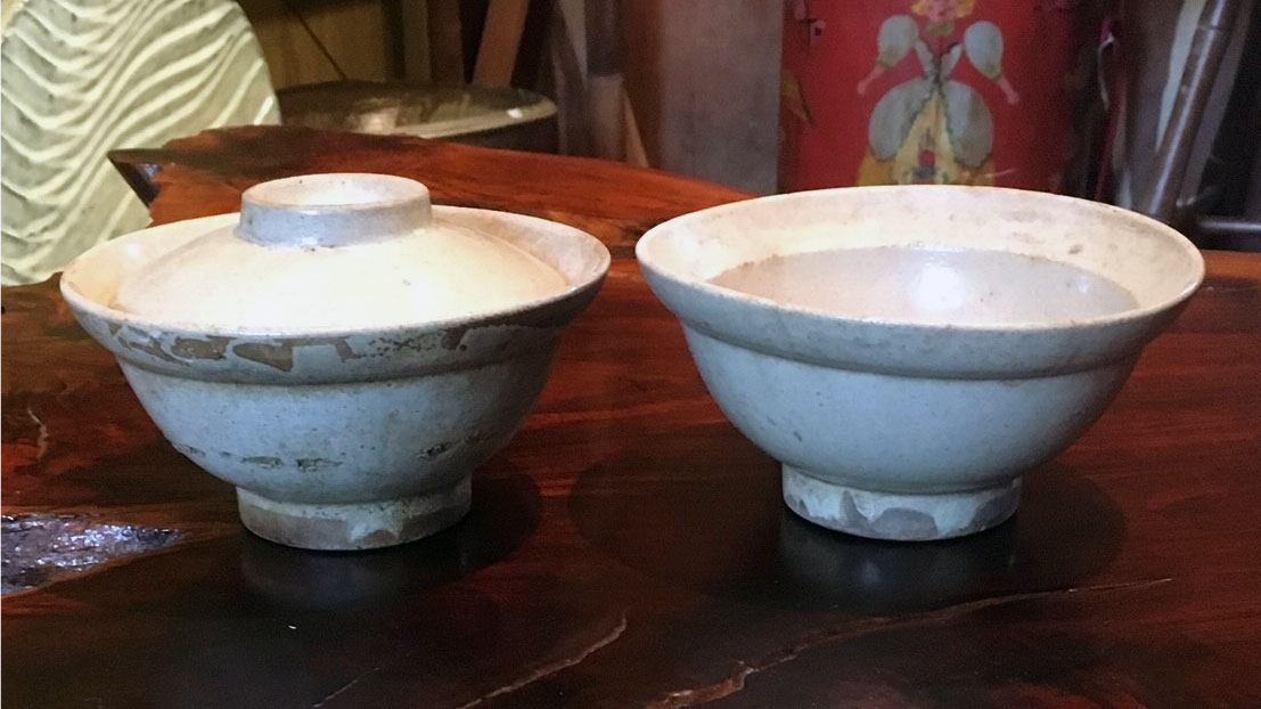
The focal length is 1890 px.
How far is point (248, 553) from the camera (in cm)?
50.8
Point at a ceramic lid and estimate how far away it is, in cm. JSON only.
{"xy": [337, 261], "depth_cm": 49.4}
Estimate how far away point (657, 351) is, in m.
0.650
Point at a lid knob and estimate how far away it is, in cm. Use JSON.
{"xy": [332, 209], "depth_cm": 50.0}
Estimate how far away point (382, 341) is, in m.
0.460
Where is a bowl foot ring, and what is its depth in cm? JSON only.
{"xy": [897, 507], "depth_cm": 50.5}
